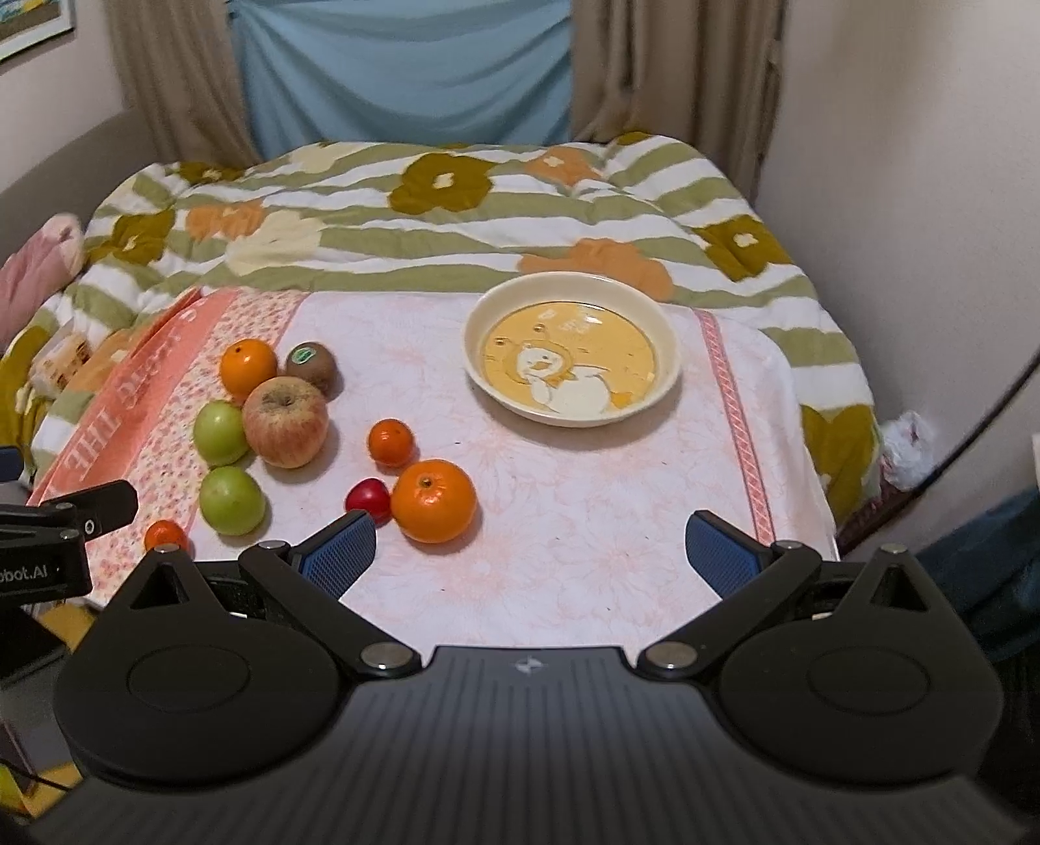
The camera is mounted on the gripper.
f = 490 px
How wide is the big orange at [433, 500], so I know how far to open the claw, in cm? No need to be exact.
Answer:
6 centimeters.
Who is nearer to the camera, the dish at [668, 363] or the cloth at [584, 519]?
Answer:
The cloth.
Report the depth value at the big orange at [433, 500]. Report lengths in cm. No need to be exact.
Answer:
31 centimeters.
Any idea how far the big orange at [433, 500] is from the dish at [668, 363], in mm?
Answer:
240 millimeters.
